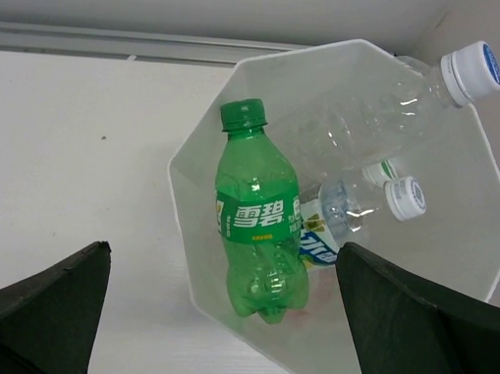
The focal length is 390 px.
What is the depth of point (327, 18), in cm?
55.5
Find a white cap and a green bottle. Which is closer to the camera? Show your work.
White cap: pixel (471, 70), depth: about 20.4 cm
Green bottle: pixel (258, 217), depth: about 25.3 cm
Compare the depths: 20.4 < 25.3
Closer to the camera: white cap
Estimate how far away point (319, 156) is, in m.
0.33
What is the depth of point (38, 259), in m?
0.49
